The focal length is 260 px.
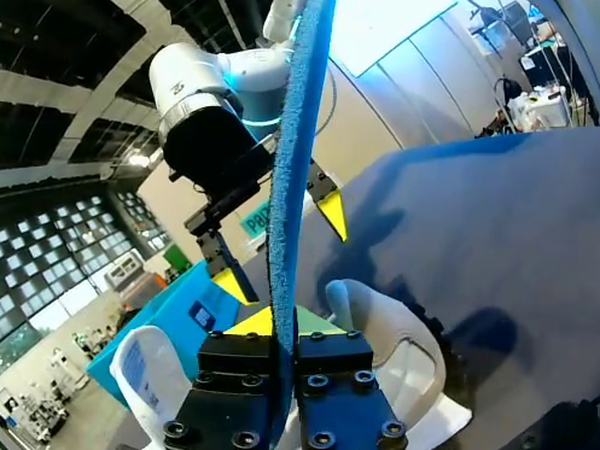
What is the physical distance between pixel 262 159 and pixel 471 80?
2749 millimetres

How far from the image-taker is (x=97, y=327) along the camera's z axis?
5.207 metres

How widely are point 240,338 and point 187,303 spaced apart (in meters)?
0.389

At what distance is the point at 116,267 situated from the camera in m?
2.807

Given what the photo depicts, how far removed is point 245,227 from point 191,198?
33.95 inches

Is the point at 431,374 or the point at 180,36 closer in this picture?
the point at 431,374

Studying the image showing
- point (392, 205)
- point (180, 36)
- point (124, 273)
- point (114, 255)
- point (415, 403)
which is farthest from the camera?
point (114, 255)

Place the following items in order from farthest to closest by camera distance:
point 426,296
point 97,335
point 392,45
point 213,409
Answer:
point 97,335, point 392,45, point 426,296, point 213,409

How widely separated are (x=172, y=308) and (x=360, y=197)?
1.782 feet

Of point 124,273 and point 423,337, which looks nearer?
point 423,337

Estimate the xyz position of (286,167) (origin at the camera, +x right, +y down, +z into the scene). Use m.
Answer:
(-0.003, -0.015, 0.064)

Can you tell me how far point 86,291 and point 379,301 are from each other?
8740 mm

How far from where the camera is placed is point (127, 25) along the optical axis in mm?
3357

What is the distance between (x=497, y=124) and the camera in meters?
1.822

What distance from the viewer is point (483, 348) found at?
0.134m

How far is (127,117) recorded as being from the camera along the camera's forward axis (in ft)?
19.409

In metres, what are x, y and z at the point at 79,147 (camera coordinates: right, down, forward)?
(-6.490, -2.179, 5.151)

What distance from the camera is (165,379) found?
116 millimetres

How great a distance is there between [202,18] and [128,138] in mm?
4636

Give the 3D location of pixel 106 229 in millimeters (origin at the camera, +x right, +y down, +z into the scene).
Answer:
(-6571, 271, 6913)

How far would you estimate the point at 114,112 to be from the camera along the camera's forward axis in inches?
208.18

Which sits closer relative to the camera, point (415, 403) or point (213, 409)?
point (213, 409)

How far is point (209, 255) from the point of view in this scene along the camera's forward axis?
0.209 meters
